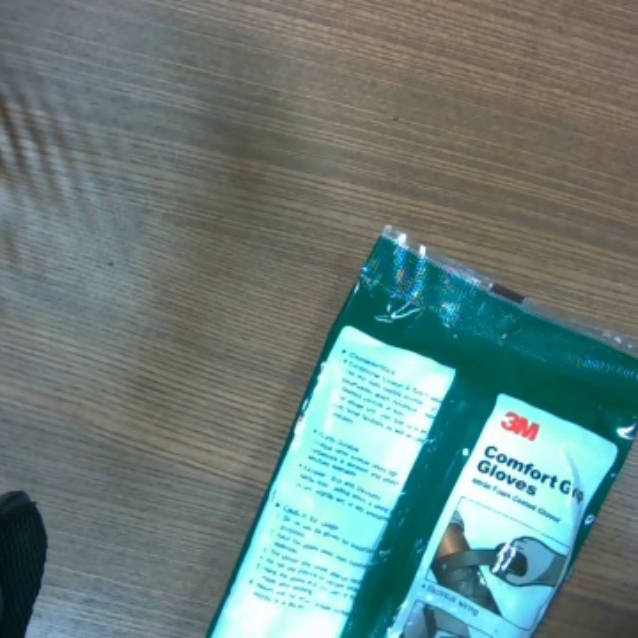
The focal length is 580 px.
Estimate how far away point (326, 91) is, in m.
0.260
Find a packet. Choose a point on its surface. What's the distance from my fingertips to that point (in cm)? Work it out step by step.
Where the fingertips would meet: at (338, 523), depth ≈ 9.5 cm
Packet: at (474, 408), depth ≈ 24.1 cm
Forward = object depth - fingertip depth = 24.1 - 9.5 = 14.6 cm
Right of the fingertips ≈ 5.5 cm
Down from the fingertips ≈ 0.3 cm
Distance = √(forward² + right² + down²) = √(14.6² + 5.5² + 0.3²) = 15.6 cm
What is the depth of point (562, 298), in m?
0.260
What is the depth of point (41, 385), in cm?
24.8
